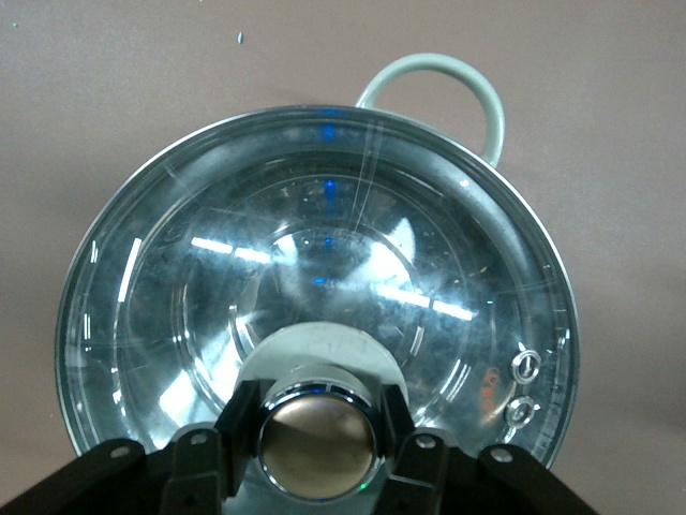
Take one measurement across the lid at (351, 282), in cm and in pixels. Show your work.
Physical size ≈ 22.0 cm
Opposite edges: (68, 276), (569, 288)
Apparent size = √((569 − 68)² + (288 − 276)²) = 501 px
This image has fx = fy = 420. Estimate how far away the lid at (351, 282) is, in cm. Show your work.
Distance = focal length × physical size / apparent size = 420 × 22.0 / 501 = 18.4 cm
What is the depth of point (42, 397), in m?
0.329
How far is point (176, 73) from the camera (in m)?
0.295
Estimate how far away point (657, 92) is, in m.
0.307
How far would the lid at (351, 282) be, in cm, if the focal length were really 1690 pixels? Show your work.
Distance = focal length × physical size / apparent size = 1690 × 22.0 / 501 = 74.2 cm
